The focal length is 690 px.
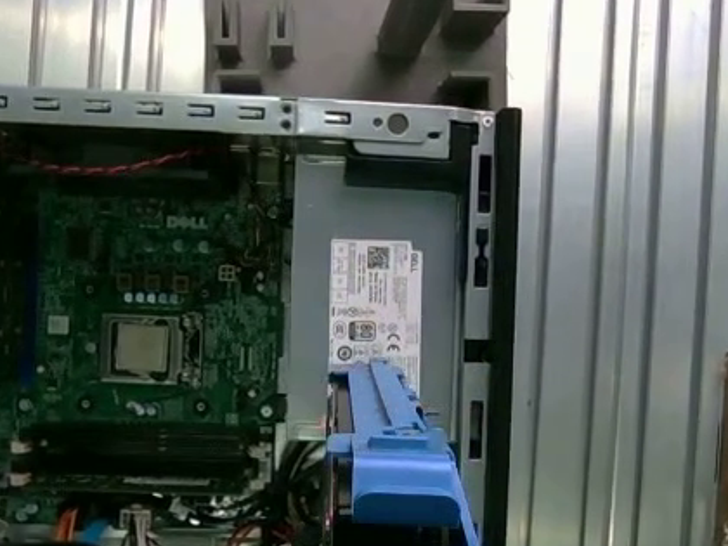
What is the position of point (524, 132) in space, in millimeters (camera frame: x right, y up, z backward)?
(113, 99, -488)

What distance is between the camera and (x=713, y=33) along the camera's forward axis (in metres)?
0.502

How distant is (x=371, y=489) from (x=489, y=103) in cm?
36.9

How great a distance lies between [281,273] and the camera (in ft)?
1.489

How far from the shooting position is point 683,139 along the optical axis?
1.638 feet

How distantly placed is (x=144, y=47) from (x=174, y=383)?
228 mm

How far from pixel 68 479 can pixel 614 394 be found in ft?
1.228

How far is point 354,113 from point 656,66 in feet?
0.986

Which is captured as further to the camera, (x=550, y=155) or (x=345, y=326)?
(x=550, y=155)

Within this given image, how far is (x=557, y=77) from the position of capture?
49.1 centimetres

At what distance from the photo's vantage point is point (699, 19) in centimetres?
50.1

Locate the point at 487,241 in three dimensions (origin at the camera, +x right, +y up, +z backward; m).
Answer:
(0.056, 0.014, -0.311)

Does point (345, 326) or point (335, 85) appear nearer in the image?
point (345, 326)

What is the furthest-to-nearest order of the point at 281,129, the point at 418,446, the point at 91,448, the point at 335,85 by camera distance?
the point at 335,85
the point at 91,448
the point at 281,129
the point at 418,446

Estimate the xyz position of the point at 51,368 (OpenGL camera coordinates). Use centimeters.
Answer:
(-20.3, -6.2, -43.7)

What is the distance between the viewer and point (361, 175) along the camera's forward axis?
0.313 meters

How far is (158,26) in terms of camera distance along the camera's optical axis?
46.4 centimetres

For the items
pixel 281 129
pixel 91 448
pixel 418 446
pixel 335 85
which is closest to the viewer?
pixel 418 446

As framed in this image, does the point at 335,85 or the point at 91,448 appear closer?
the point at 91,448

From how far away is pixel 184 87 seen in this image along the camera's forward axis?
0.465 m

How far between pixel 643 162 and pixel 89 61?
1.292 feet

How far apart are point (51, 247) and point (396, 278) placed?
25.0 centimetres

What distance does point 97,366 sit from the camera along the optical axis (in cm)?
43.9
